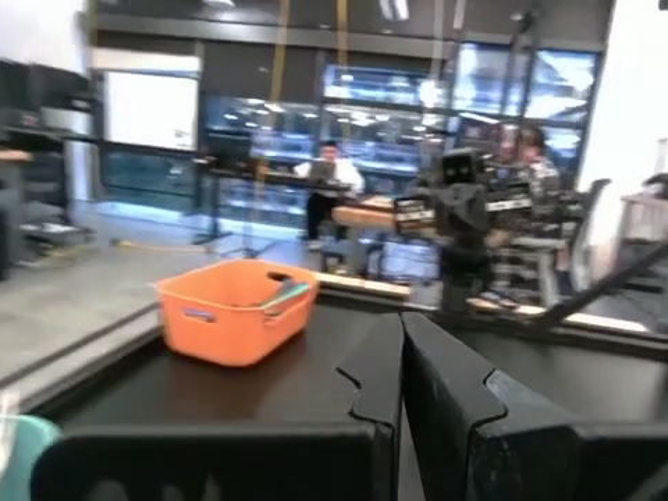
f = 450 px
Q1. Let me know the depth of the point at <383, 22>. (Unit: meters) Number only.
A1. 4.03

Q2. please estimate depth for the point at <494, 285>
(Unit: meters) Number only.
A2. 0.76

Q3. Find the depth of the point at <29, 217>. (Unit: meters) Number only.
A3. 3.76

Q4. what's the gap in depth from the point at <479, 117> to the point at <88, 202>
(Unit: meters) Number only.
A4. 0.86

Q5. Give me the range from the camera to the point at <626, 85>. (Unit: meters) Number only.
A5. 3.63

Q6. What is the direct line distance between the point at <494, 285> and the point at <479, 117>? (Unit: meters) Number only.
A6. 3.48

